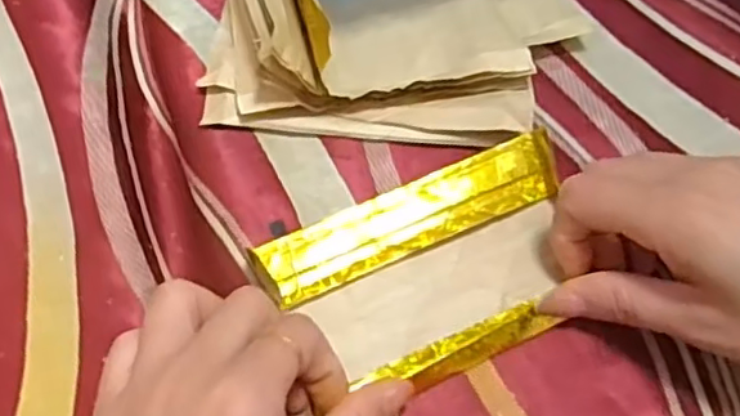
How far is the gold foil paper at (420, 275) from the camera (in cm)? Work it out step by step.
Edges: (261, 286), (555, 161)
Physical size ≈ 12.5 cm
Size in the image = sqrt((555 - 261)^2 + (286 - 161)^2) = 319 px
Focal length ≈ 760 px
Distance from the camera = focal length * physical size / size in the image = 760 * 12.5 / 319 = 29.8 cm
